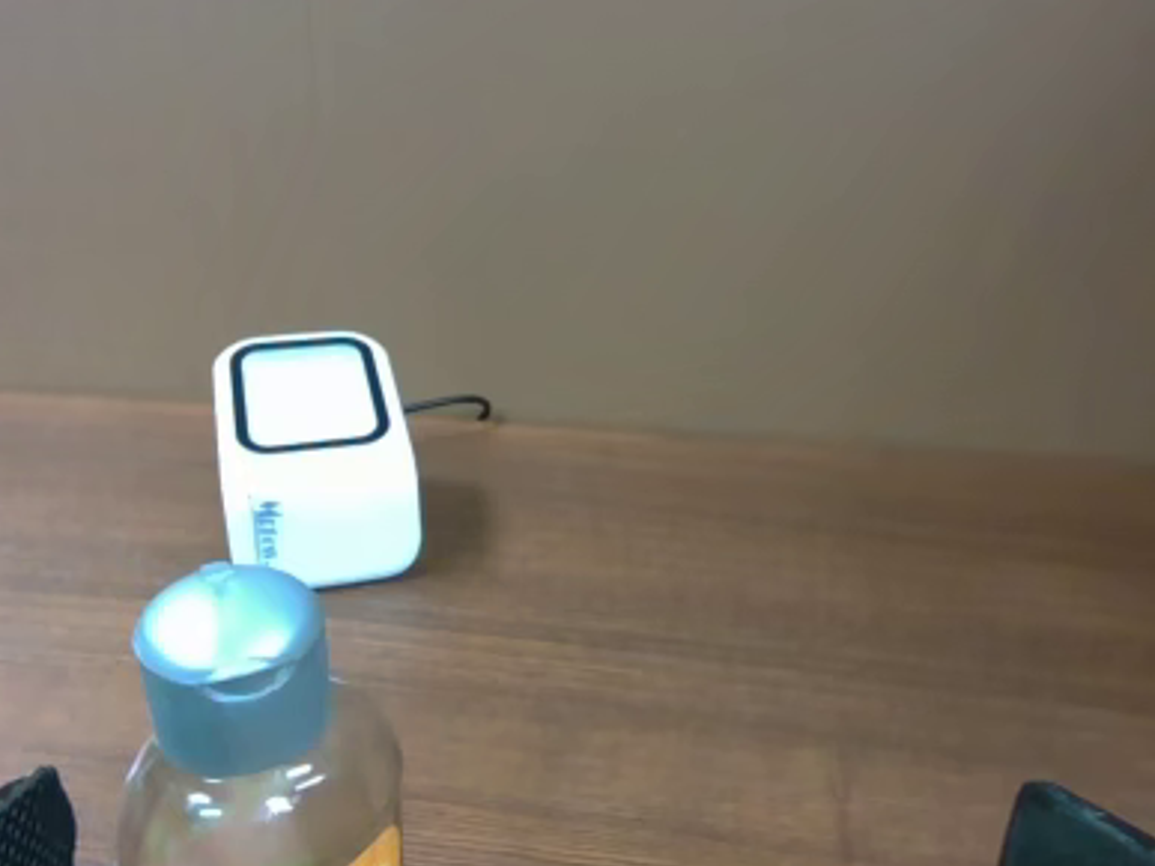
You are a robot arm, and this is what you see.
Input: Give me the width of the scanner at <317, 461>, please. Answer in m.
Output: My estimate is 0.089 m.
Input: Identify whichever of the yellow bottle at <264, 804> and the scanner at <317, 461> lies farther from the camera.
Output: The scanner, by depth.
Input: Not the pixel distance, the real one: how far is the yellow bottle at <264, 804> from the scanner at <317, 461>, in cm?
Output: 29.9 cm or so.
